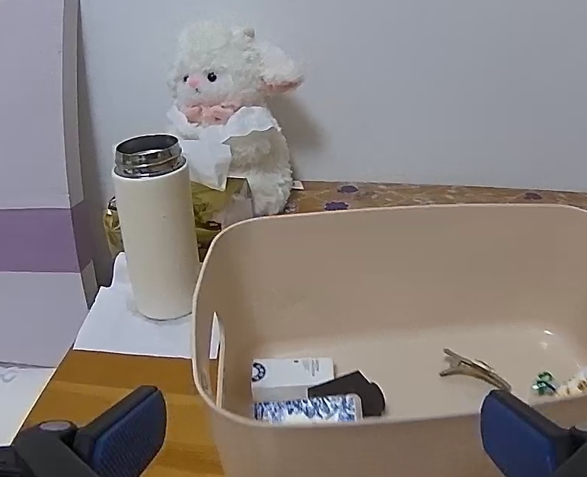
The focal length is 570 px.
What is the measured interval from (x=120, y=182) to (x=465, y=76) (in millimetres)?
464

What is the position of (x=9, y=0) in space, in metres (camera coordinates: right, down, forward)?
(-0.383, -0.319, 0.644)

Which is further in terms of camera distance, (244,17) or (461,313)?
(244,17)

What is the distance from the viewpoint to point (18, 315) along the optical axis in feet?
2.524

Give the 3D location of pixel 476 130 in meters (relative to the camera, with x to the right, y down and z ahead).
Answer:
(0.242, -0.145, 0.717)

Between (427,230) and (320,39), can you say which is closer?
(427,230)

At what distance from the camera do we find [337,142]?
74.7cm

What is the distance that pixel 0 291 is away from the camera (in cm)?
75.9

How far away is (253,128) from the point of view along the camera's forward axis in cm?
61.6

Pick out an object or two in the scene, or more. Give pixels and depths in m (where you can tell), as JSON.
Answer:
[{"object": "cream thermos", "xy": [151, 228], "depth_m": 0.455}, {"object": "white box", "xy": [292, 374], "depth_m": 0.407}, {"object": "blue patterned pack", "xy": [306, 411]}, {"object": "white plush lamb", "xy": [234, 106], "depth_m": 0.626}, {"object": "brown hair clip", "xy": [470, 369], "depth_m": 0.414}]

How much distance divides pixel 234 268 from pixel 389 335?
0.141 metres

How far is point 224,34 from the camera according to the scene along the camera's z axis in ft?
2.002

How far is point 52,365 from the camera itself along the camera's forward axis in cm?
79.7

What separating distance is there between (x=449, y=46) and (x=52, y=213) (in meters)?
0.561

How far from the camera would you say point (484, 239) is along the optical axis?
41.8 cm

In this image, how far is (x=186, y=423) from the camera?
38.7 centimetres

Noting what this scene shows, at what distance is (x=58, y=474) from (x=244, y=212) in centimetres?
54.2

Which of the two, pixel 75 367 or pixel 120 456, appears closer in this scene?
pixel 120 456
